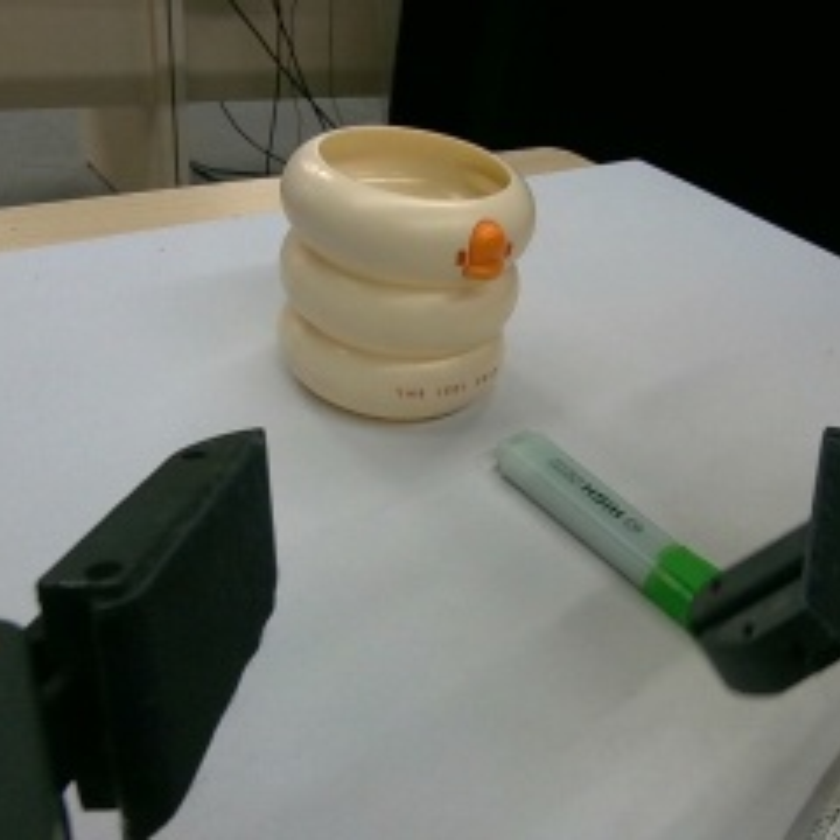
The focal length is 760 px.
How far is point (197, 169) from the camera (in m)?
2.073
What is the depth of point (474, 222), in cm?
27.7
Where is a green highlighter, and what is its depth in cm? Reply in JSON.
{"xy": [607, 523], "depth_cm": 28.4}
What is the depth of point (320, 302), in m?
0.296
